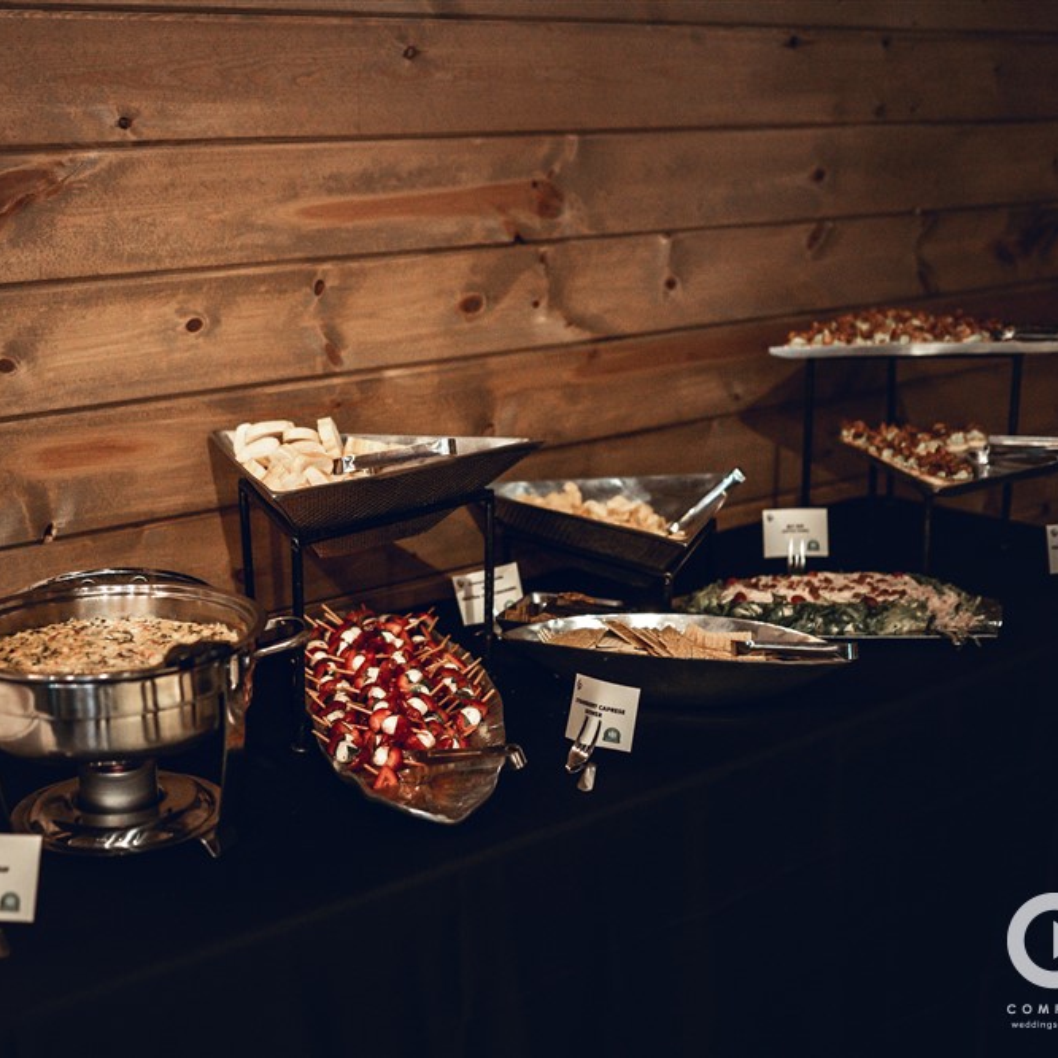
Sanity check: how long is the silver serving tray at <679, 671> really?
Maybe 1.4ft.
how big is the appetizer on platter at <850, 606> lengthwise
1.4ft, roughly.
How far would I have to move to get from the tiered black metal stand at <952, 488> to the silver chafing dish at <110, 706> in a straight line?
The distance is about 4.9ft.
